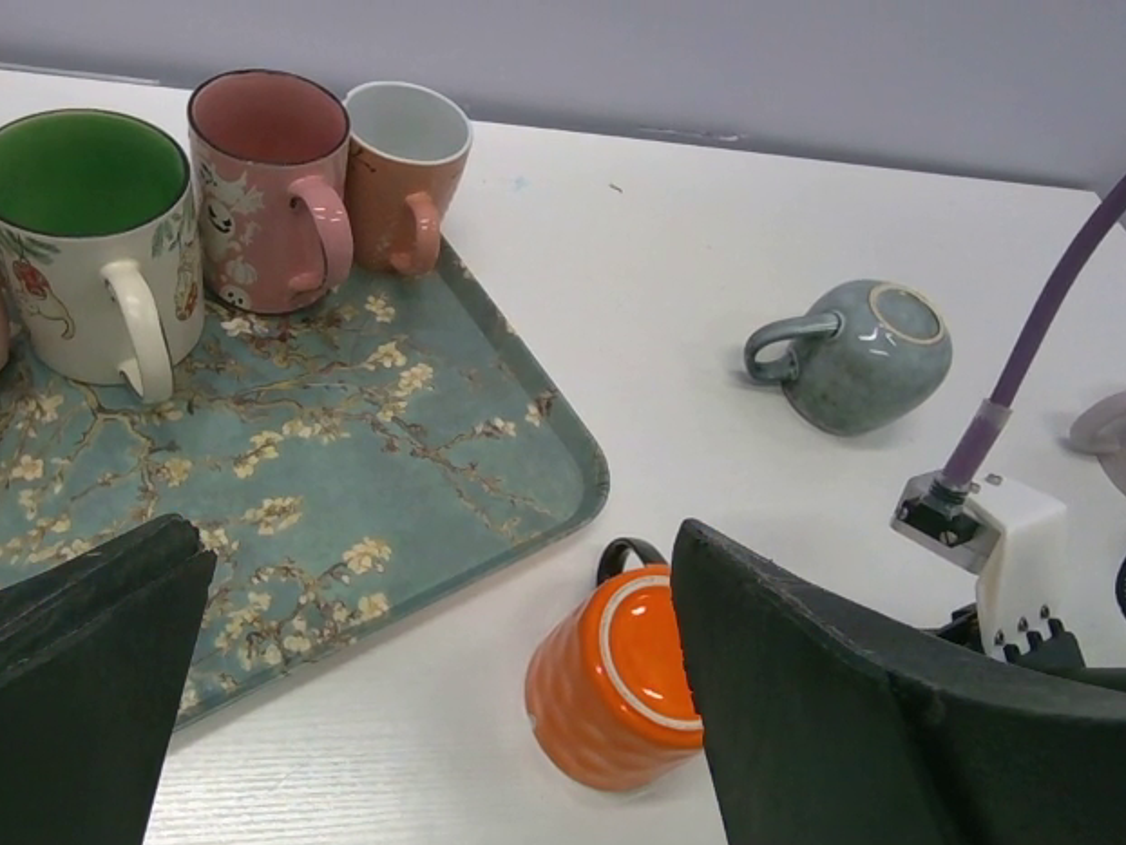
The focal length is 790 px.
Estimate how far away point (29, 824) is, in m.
0.091
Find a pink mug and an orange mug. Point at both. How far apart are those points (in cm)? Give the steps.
Pink mug: at (265, 116), depth ≈ 44.7 cm
Orange mug: at (616, 722), depth ≈ 32.9 cm
Offset in the image plane ≈ 35.2 cm
Depth offset = 44.7 - 32.9 = 11.8 cm
Distance = √(offset in the image plane² + depth offset²) = √(35.2² + 11.8²) = 37.1 cm
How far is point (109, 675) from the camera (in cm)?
11.0
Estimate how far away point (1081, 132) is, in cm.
77.0
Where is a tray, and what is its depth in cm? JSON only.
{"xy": [366, 444], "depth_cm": 46.0}
